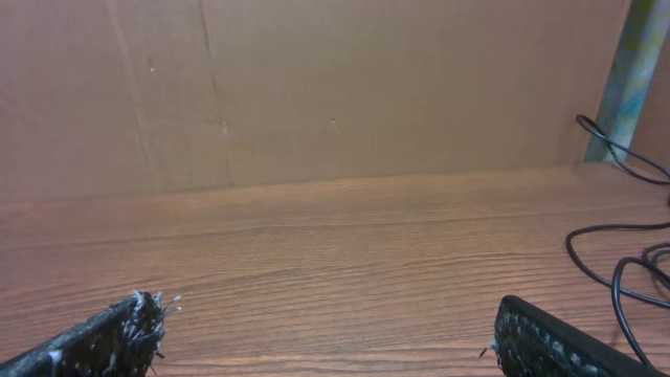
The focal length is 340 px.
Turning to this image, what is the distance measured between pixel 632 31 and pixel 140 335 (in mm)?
772

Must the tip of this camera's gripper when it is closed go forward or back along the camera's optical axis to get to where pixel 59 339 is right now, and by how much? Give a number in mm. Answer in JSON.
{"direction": "back", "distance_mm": 29}

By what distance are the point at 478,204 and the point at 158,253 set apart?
47.0 cm

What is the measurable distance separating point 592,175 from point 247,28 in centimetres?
63.6

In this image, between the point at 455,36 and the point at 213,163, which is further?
the point at 213,163

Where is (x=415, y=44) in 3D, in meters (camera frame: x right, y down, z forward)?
(0.135, -0.232, 0.551)

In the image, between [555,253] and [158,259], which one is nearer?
[555,253]

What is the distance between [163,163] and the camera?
622mm

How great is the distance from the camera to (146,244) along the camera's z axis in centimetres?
48.0

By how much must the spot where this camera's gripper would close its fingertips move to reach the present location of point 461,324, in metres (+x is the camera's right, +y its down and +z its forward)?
(0.122, 0.095, 0.223)

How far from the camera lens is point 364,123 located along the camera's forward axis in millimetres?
601

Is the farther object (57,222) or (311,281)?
(57,222)

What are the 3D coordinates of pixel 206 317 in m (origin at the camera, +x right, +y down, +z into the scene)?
(-0.128, 0.134, 0.346)

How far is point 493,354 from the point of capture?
286mm

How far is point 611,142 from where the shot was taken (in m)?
0.622

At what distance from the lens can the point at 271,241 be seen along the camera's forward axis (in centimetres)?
46.7

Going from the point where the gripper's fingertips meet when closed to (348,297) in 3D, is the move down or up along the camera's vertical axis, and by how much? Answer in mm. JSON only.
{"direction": "down", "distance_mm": 83}

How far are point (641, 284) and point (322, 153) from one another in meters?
0.463

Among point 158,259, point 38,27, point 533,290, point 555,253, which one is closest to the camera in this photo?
point 533,290

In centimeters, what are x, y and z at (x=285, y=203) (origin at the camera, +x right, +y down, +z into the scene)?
(-7.8, 2.8, 56.8)

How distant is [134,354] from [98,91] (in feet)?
2.069

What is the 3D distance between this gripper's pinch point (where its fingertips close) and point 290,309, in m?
0.273

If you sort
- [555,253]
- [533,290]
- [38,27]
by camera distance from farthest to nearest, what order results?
[38,27]
[555,253]
[533,290]

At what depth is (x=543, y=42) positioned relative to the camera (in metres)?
0.553

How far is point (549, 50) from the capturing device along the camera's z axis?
559mm

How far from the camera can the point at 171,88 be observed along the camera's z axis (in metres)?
0.569

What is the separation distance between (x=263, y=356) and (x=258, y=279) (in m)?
0.109
